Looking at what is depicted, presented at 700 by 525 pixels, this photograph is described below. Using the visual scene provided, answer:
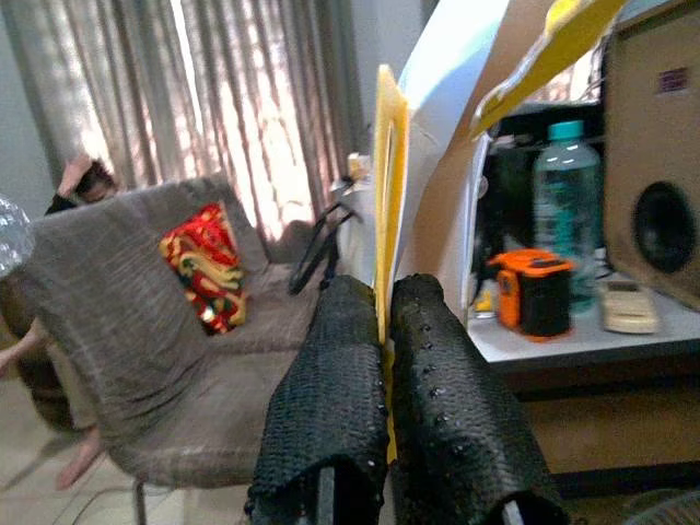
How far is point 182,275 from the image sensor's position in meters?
1.29

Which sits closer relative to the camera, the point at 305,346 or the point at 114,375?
the point at 305,346

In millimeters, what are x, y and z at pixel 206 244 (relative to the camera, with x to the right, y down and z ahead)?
(-454, -41, 1381)

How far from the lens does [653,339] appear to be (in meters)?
0.48

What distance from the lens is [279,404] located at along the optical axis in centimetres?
6.1

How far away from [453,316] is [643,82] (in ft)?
2.18

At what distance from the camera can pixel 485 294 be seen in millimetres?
587

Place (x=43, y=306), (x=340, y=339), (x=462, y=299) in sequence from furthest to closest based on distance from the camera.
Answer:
(x=43, y=306) → (x=462, y=299) → (x=340, y=339)

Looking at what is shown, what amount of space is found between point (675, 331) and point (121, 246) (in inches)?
41.90

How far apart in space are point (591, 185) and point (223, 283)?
1.09 metres

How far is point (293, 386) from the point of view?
62mm

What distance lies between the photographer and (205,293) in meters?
1.31

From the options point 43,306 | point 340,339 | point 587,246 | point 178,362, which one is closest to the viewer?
point 340,339

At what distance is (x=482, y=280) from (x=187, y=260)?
0.99 metres

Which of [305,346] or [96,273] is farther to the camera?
[96,273]

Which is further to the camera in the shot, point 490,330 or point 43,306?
point 43,306

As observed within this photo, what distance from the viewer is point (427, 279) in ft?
0.30

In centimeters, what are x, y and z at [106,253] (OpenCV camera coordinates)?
(-55.4, -1.0, 99.7)

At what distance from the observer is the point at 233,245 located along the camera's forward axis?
57.82 inches

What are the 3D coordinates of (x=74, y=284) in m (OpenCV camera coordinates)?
(-0.558, 0.055, 0.888)

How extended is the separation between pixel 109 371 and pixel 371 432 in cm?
96.8

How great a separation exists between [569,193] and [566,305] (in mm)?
131

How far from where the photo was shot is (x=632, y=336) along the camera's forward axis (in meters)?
0.49
